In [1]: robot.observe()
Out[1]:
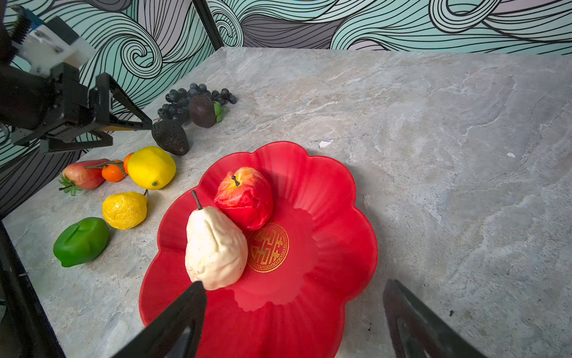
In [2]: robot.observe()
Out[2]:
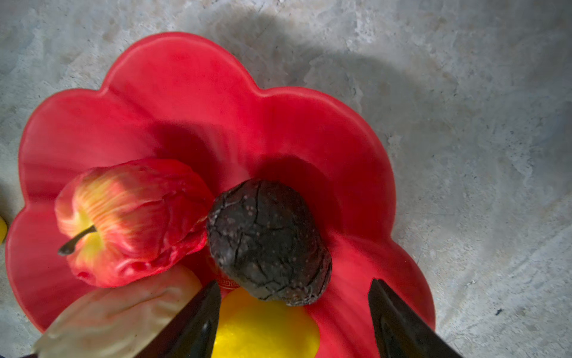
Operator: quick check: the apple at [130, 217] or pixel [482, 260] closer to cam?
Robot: The apple at [130, 217].
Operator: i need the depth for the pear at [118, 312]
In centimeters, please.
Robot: About 10.4 centimetres.
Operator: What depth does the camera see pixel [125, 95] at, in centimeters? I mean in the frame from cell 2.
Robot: About 10.8 centimetres.
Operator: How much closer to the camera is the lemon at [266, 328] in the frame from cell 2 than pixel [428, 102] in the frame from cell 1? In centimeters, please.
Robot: 24.0 centimetres.
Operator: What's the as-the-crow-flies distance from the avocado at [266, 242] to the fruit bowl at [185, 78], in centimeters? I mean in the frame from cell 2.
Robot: About 8.8 centimetres.
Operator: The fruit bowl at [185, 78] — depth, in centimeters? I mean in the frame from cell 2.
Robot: About 10.4 centimetres.
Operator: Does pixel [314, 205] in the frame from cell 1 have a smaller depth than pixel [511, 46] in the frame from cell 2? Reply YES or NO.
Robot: NO.
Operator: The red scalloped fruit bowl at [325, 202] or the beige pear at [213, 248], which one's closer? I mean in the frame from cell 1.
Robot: The beige pear.
